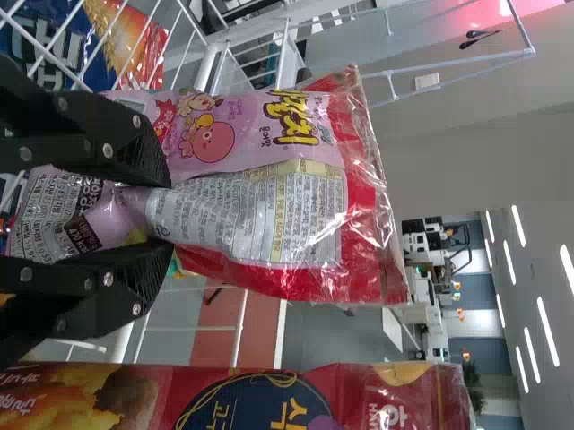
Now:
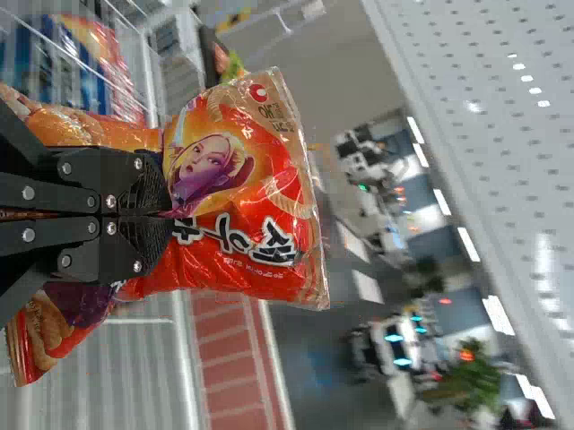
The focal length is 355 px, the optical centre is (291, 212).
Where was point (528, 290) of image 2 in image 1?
out of view
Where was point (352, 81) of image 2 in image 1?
[449, 166]
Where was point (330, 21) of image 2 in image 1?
[444, 96]
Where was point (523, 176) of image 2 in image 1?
out of view
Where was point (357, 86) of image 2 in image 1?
[453, 172]
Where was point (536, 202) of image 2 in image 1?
out of view
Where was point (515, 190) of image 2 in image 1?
out of view
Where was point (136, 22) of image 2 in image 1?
[211, 34]
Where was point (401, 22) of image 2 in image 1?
out of view
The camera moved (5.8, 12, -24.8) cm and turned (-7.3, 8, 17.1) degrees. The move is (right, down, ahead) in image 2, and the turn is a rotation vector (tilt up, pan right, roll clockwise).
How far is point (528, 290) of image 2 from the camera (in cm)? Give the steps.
In image 1: out of view, so can't triangulate
Depth by eye ≈ 29.2 cm
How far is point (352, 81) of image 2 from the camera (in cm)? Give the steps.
In image 1: (449, 166)
Lens distortion: small
Corrected for the turn = (449, 166) rotated by (7.3, -8, -17.1) degrees = (371, 86)
Disparity in x = 371 - 352 = 19 px
Pixels from centre = 371 - 291 = 80 px
Depth = (focal length * move right - pixels from centre * move ahead) / disparity = (355 * 5.8 - 80 * (-24.8)) / 19 = (2059 - (-1984)) / 19 = 4043 / 19 = 212.8 cm
